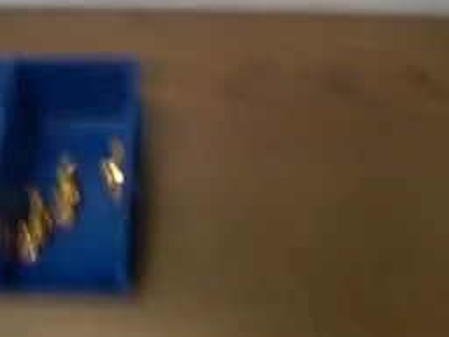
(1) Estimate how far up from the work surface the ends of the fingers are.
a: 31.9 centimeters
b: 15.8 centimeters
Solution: a
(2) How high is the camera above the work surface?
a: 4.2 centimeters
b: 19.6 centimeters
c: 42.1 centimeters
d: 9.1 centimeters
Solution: c
